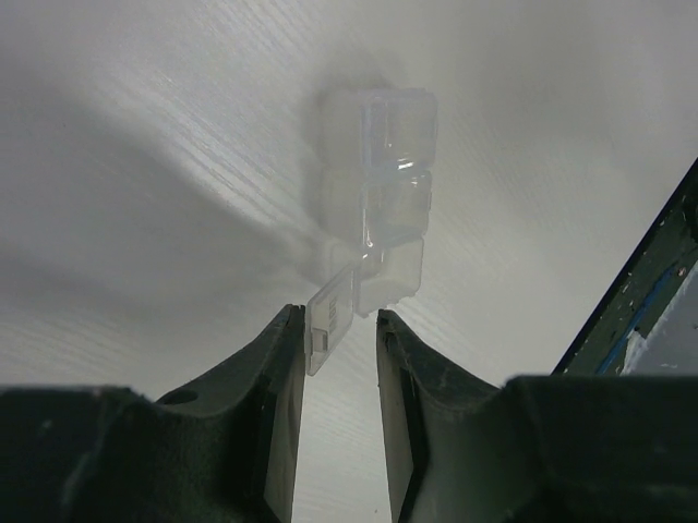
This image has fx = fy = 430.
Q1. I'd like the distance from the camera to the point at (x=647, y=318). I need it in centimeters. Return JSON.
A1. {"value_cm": 41.0}

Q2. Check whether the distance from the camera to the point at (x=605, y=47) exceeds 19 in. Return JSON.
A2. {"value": false}

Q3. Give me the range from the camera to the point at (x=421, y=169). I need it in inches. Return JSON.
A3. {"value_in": 7.8}

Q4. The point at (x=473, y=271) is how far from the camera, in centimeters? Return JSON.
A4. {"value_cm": 24.4}

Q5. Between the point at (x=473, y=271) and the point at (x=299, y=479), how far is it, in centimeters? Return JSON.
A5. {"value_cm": 14.7}

